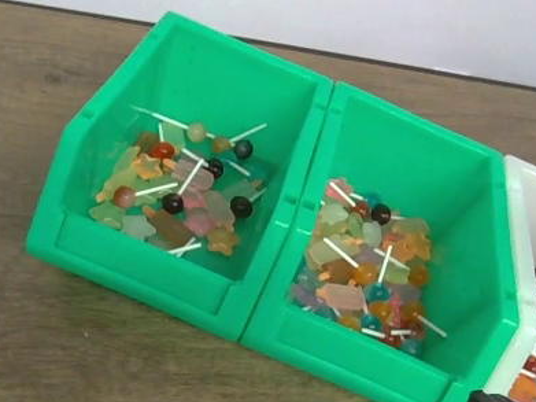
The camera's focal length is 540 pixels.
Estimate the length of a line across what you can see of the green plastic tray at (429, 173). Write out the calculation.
Physical size ≈ 12.0 cm
Edges: (297, 215), (519, 312)
Size in pixels = sqrt((519 - 297)^2 + (312 - 215)^2) = 242 px
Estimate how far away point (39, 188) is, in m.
0.338
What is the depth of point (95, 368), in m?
0.275
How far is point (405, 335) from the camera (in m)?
0.321
